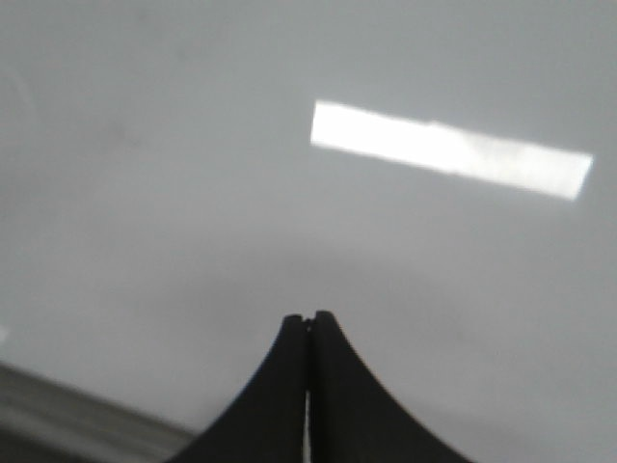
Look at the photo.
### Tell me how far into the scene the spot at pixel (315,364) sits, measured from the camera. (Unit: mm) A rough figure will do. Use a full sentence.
The z-distance from the camera to the spot at pixel (315,364) is 91 millimetres.

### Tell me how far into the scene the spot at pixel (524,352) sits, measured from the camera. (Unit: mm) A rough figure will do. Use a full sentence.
The z-distance from the camera to the spot at pixel (524,352) is 175 millimetres.

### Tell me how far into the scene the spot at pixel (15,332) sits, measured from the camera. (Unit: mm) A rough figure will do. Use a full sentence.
The z-distance from the camera to the spot at pixel (15,332) is 179 millimetres.

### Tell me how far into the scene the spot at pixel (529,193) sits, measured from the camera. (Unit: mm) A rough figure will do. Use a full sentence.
The z-distance from the camera to the spot at pixel (529,193) is 185 millimetres.

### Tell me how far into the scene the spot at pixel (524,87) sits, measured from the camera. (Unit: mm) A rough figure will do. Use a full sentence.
The z-distance from the camera to the spot at pixel (524,87) is 194 millimetres.

